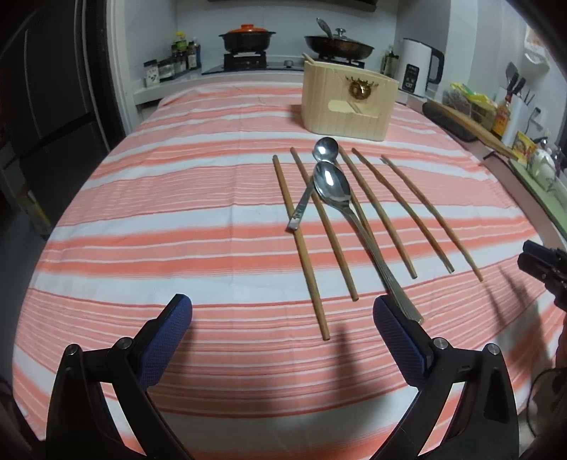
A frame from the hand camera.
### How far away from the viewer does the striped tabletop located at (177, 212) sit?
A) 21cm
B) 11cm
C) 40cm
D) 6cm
A

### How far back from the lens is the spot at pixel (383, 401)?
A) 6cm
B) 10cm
B

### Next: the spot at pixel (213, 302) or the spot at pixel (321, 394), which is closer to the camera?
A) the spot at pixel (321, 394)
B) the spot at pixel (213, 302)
A

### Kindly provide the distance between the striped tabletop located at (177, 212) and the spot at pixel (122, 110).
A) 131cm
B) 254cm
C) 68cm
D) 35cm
C

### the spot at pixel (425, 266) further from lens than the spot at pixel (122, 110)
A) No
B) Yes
A

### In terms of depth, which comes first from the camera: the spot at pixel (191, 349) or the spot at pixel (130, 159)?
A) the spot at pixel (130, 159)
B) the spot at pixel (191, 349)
B

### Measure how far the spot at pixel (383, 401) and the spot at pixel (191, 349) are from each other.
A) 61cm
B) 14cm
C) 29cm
B

